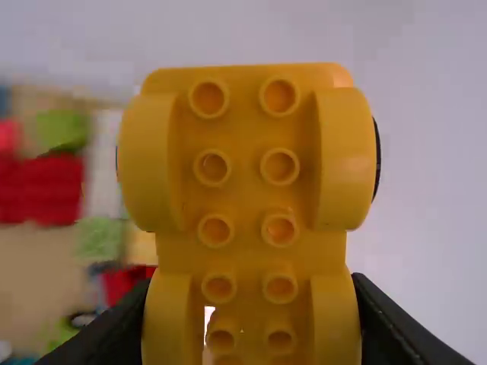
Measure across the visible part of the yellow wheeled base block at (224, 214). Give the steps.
Real span ~ 5.7 cm
Opposite edges: (129, 214), (367, 214)
Apparent span = 367 - 129 = 238 px
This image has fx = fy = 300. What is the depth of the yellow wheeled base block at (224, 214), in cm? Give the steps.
Distance = focal length * real span / apparent span = 300 * 5.7 / 238 = 7.2 cm
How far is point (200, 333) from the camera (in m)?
0.086
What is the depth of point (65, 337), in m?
0.243
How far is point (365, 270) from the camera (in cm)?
26.5
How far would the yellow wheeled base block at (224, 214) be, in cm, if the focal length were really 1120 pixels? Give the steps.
Distance = focal length * real span / apparent span = 1120 * 5.7 / 238 = 26.8 cm
